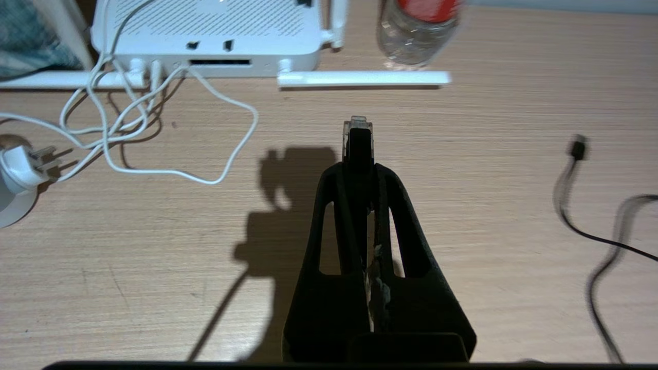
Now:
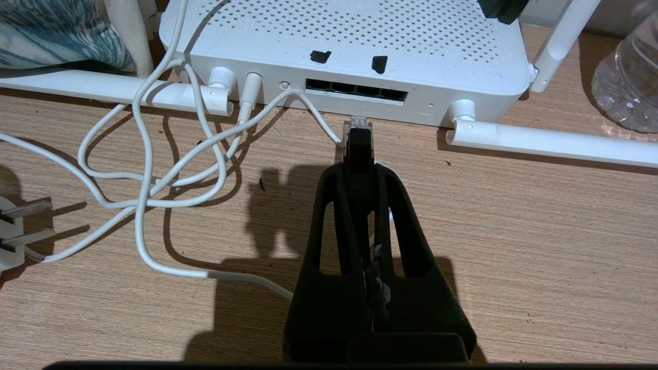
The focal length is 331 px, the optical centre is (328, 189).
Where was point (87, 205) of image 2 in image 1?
[73, 150]
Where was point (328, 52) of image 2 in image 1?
[197, 42]
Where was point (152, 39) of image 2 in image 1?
[88, 45]
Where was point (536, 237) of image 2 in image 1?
[335, 133]
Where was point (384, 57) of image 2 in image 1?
[231, 41]
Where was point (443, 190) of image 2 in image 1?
[283, 114]
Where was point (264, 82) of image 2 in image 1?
[164, 64]
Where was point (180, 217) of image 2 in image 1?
[129, 149]
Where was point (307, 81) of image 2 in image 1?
[190, 61]
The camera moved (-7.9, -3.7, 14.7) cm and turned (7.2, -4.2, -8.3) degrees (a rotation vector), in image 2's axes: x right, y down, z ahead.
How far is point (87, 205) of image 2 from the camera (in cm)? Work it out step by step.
In image 1: (73, 150)
Lens distortion: small
With the camera's turn undone = (73, 150) rotated by (-7.2, 4.2, 8.3) degrees = (117, 160)
Parallax in y = 160 - 205 = -45 px
Pixels from centre = 160 - 189 = -29 px
Depth = (focal length × move down - pixels from centre × move ahead) / parallax = (331 × (-3.7) - (-29) × 14.7) / (-45) = (-1224.7 - (-426.3)) / (-45) = -798.4 / (-45) = 17.7 cm
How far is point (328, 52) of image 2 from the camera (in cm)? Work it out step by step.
In image 1: (197, 42)
Lens distortion: small
With the camera's turn undone = (197, 42) rotated by (-7.2, 4.2, 8.3) degrees = (248, 78)
Parallax in x = 248 - 328 = -80 px
Pixels from centre = 248 - 328 = -80 px
Depth = (focal length × move right - pixels from centre × move ahead) / parallax = (331 × (-7.9) - (-80) × 14.7) / (-80) = (-2614.9 - (-1176)) / (-80) = -1438.9 / (-80) = 18.0 cm
